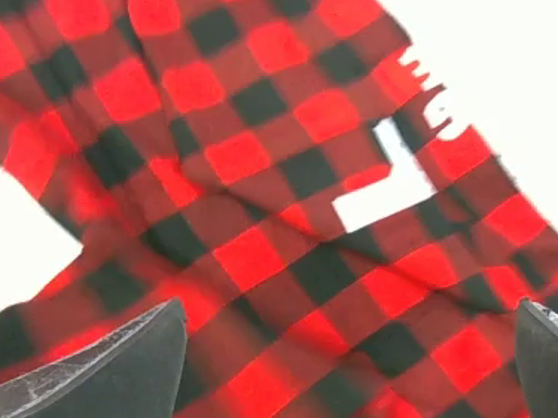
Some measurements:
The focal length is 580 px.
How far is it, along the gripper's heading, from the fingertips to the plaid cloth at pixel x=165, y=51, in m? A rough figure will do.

0.33 meters.

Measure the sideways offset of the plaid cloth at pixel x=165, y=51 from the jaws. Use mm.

Left 146 millimeters.

